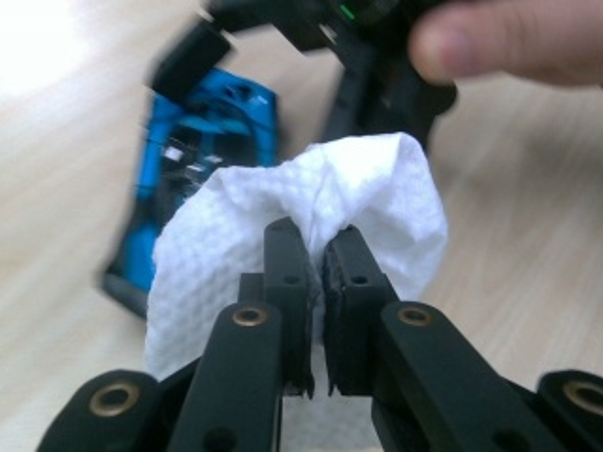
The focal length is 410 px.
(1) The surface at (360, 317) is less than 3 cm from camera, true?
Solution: No.
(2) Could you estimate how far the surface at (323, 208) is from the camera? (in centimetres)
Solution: Roughly 8.6 cm.
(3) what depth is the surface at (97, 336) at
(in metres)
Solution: Roughly 0.163 m.
